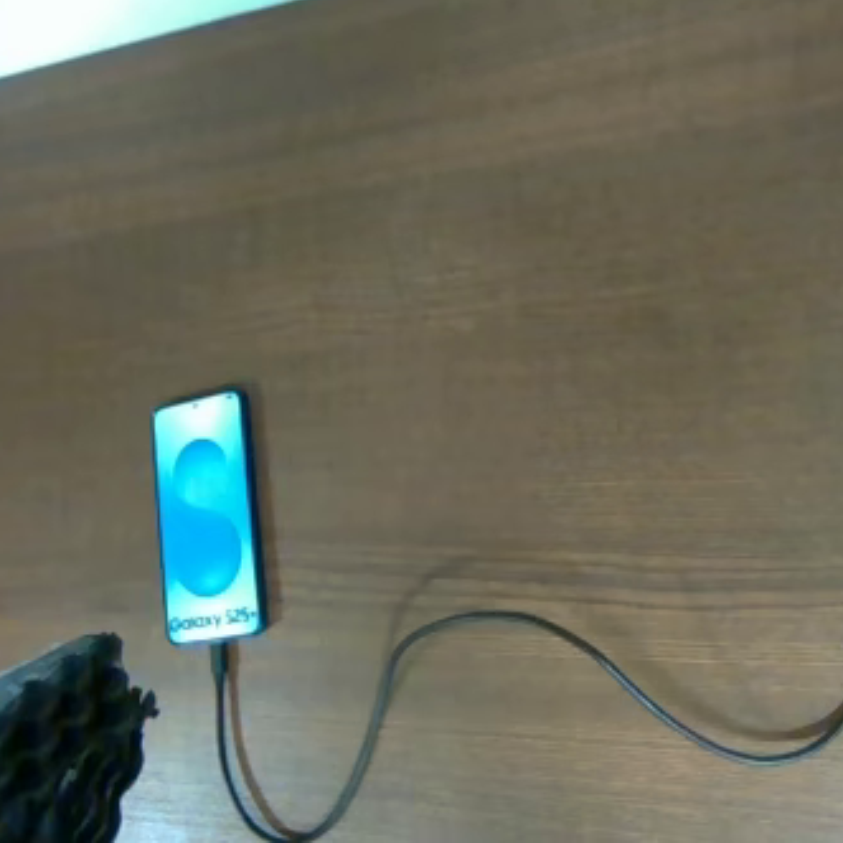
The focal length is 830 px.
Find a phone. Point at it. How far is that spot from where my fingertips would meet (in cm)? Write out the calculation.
Where the fingertips would meet: at (526, 685), depth ≈ 9.5 cm
Phone: at (199, 425), depth ≈ 55.0 cm
Ahead = object depth - fingertip depth = 55.0 - 9.5 = 45.5 cm
Right of the fingertips ≈ -22.0 cm
Down from the fingertips ≈ -0.6 cm
Total distance = √(ahead² + right² + down²) = √(45.5² + (-22.0)² + (-0.6)²) = 50.5 cm
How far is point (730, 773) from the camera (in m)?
0.426
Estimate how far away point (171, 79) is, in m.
0.620
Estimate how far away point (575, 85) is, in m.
0.516
